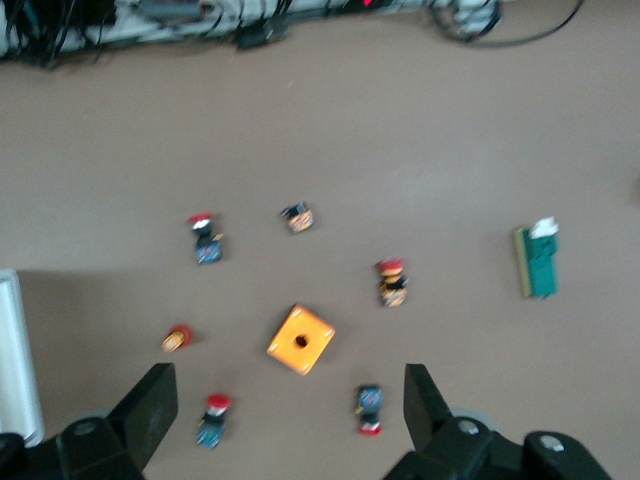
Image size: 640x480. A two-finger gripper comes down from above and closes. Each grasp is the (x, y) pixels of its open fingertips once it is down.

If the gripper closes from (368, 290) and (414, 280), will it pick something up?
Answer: Yes

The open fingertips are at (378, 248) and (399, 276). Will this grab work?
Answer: No

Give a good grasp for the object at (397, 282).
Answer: [[374, 282], [407, 280]]

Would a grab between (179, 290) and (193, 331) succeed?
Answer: No

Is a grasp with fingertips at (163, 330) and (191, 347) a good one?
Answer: Yes

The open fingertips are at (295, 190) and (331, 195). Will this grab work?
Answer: No

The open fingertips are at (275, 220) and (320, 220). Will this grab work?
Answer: Yes

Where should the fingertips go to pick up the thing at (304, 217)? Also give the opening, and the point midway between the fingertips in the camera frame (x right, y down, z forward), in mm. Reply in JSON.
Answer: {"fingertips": [[279, 215], [316, 219]], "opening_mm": 62, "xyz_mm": [-42, -46, 652]}

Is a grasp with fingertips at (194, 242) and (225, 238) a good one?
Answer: Yes

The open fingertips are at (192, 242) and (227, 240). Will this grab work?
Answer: Yes

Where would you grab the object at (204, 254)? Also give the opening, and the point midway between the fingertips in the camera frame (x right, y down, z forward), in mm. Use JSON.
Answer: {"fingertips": [[193, 241], [225, 235]], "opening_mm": 54, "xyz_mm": [-188, -10, 643]}

